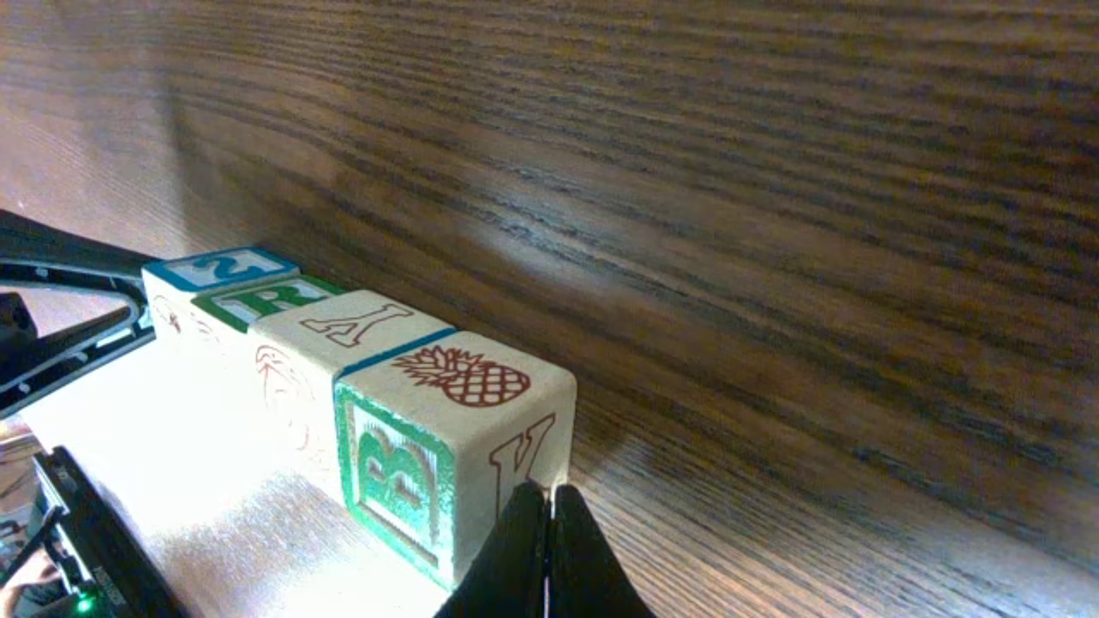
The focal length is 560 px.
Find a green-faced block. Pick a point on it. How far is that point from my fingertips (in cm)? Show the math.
Where the fingertips would meet: pixel (543, 511), depth ≈ 9.5 cm
Green-faced block: pixel (237, 308), depth ≈ 12.4 cm
Ahead = object depth - fingertip depth = 12.4 - 9.5 = 2.9 cm
Right of the fingertips ≈ -6.8 cm
Down from the fingertips ≈ -3.5 cm
Total distance = sqrt(ahead^2 + right^2 + down^2) = sqrt(2.9^2 + (-6.8)^2 + (-3.5)^2) = 8.2 cm
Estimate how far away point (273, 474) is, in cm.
20.4
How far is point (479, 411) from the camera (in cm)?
9.0
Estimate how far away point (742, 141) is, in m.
0.07
